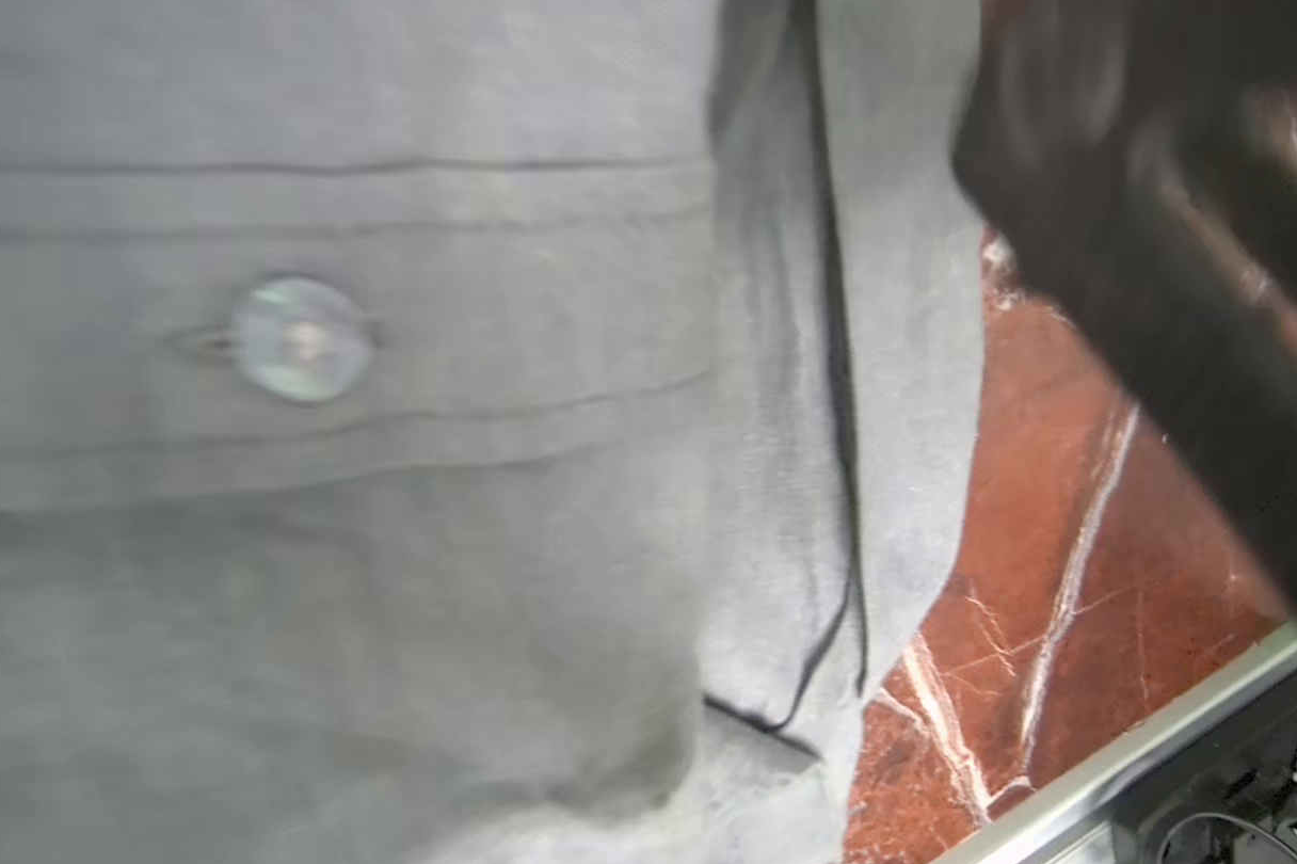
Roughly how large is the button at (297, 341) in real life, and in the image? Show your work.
Real size ≈ 1.2 cm
Opposite edges: (273, 392), (327, 283)
Size in the image = √((327 - 273)² + (392 - 283)²) = 122 px
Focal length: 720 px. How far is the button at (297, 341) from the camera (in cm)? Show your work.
Distance from the camera = focal length · real size / size in the image = 720 · 1.2 / 122 = 7.1 cm
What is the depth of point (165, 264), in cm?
7.0
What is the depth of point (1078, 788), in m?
0.223
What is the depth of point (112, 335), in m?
0.070
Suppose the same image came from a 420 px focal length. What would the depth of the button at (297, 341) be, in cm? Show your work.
Distance from the camera = focal length · real size / size in the image = 420 · 1.2 / 122 = 4.1 cm
